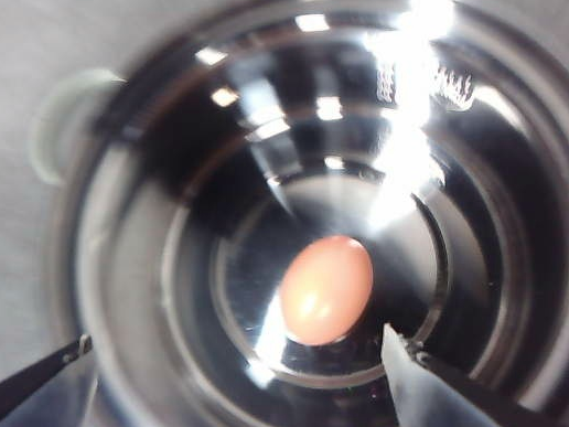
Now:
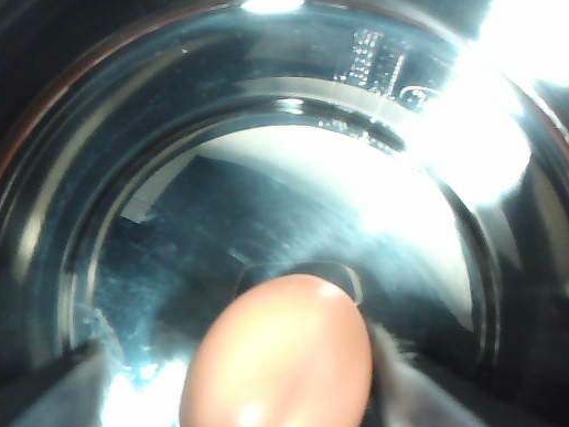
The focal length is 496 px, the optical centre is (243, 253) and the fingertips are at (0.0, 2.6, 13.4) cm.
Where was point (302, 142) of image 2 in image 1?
[338, 185]
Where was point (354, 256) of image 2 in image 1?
[366, 236]
